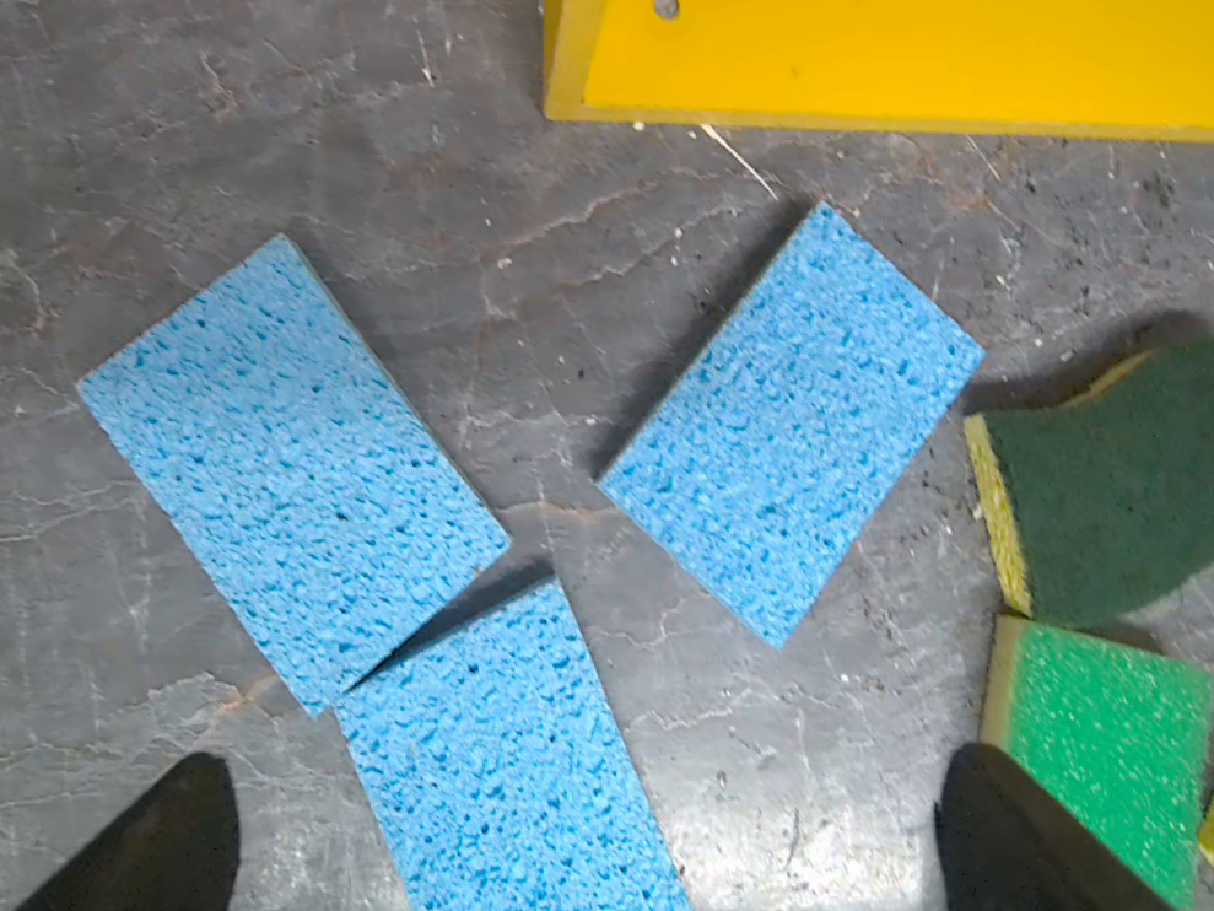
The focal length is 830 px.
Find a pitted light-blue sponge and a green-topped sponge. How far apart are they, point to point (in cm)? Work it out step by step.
Pitted light-blue sponge: pixel (328, 515), depth ≈ 25.3 cm
Green-topped sponge: pixel (1138, 479), depth ≈ 27.7 cm
Difference across the image ≈ 26.5 cm
Depth difference = 27.7 − 25.3 = 2.4 cm
Distance = √(difference across the image² + depth difference²) = √(26.5² + 2.4²) = 26.6 cm
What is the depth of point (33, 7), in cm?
27.9
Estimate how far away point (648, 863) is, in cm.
25.1
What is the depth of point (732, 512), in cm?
26.6
